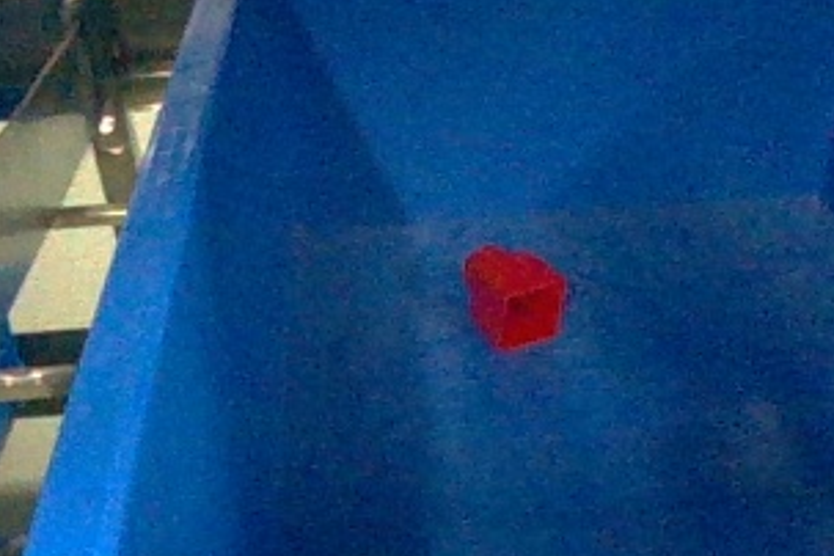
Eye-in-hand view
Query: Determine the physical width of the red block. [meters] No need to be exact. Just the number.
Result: 0.05
